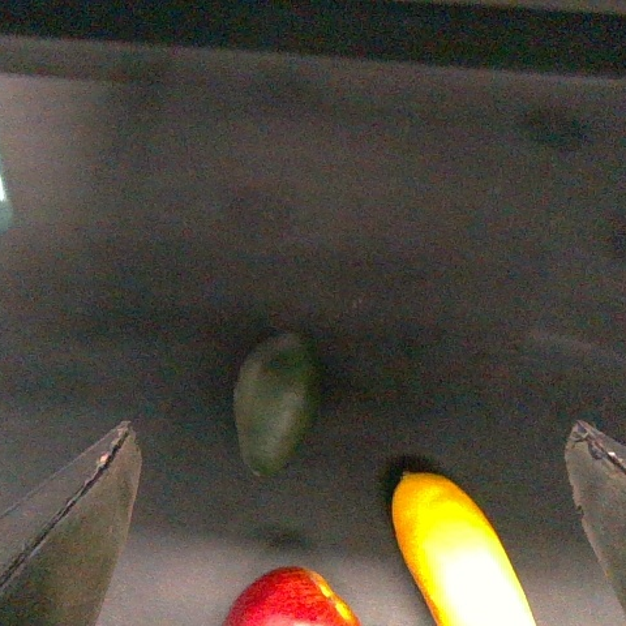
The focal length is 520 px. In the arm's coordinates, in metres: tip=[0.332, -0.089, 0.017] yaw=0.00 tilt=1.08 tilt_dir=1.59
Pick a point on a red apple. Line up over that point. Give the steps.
Red apple: pixel (290, 597)
Spot straight below the gripper: (324, 574)
Offset right in the picture ≈ -0.019 m
Offset up in the picture ≈ -0.015 m
Picture right, in the arm's axes = (cos(yaw), sin(yaw)) = (cos(0.00), sin(0.00)) = (1.000, 0.000)
Picture up, in the arm's axes = (-sin(yaw), cos(yaw)) = (0.000, 1.000)
Move = offset right × picture right + offset up × picture up = -0.019 × (1.000, 0.000) + (-0.015) × (0.000, 1.000) = (-0.019, -0.015) m
New position = tip + move = (0.332, -0.089) + (-0.019, -0.015) = (0.313, -0.104) m
Distance to move = √((-0.019)² + (-0.015)²) = 0.024 m
Lined up before moving (within 0.02 m)? 0.024 ≥ 0.02, so no
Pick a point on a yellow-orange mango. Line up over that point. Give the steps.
Yellow-orange mango: pixel (457, 548)
Spot straight below the gripper: (324, 574)
Offset right in the picture ≈ 0.070 m
Offset up in the picture ≈ 0.009 m
Picture right, in the arm's axes = (cos(yaw), sin(yaw)) = (cos(0.00), sin(0.00)) = (1.000, 0.000)
Picture up, in the arm's axes = (-sin(yaw), cos(yaw)) = (0.000, 1.000)
Move = offset right × picture right + offset up × picture up = 0.070 × (1.000, 0.000) + 0.009 × (0.000, 1.000) = (0.070, 0.009) m
New position = tip + move = (0.332, -0.089) + (0.070, 0.009) = (0.402, -0.080) m
Distance to move = √(0.070² + 0.009²) = 0.071 m
Lined up before moving (within 0.02 m)? 0.071 ≥ 0.02, so no
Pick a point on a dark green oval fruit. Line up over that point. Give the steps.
Dark green oval fruit: pixel (274, 398)
Spot straight below the gripper: (324, 574)
Offset right in the picture ≈ -0.031 m
Offset up in the picture ≈ 0.097 m
Picture right, in the arm's axes = (cos(yaw), sin(yaw)) = (cos(0.00), sin(0.00)) = (1.000, 0.000)
Picture up, in the arm's axes = (-sin(yaw), cos(yaw)) = (0.000, 1.000)
Move = offset right × picture right + offset up × picture up = -0.031 × (1.000, 0.000) + 0.097 × (0.000, 1.000) = (-0.031, 0.097) m
New position = tip + move = (0.332, -0.089) + (-0.031, 0.097) = (0.301, 0.008) m
Distance to move = √((-0.031)² + 0.097²) = 0.102 m
Lined up before moving (within 0.02 m)? 0.102 ≥ 0.02, so no
